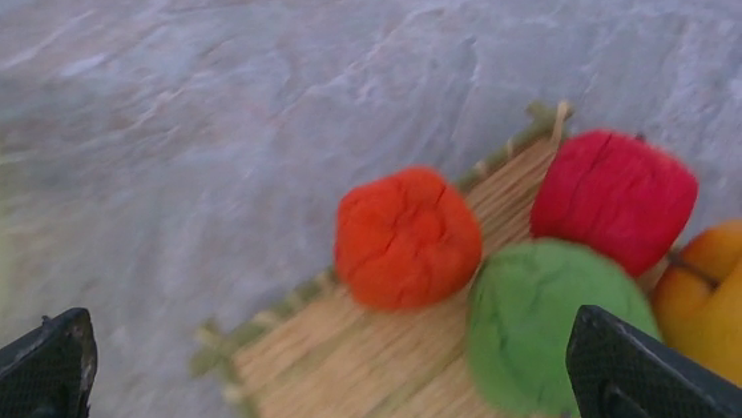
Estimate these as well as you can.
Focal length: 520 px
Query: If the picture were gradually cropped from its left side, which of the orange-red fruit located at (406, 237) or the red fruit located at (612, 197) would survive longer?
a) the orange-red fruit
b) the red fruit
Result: b) the red fruit
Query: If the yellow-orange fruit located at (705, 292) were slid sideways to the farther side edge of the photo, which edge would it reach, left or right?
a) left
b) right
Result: a) left
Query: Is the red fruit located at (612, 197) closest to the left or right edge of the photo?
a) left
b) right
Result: b) right
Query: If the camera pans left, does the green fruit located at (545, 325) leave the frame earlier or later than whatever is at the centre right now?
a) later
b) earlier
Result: b) earlier
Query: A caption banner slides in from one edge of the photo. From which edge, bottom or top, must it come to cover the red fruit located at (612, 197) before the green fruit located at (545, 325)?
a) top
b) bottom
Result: a) top
